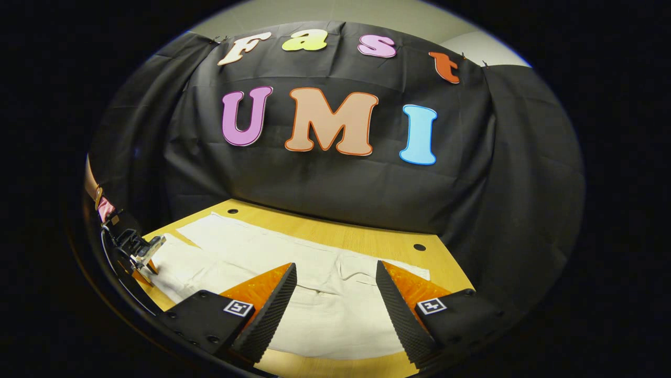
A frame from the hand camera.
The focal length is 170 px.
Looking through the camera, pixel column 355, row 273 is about 0.397 m away.
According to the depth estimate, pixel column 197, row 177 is 0.563 m from the camera.
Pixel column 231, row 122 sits 0.498 m from the camera.
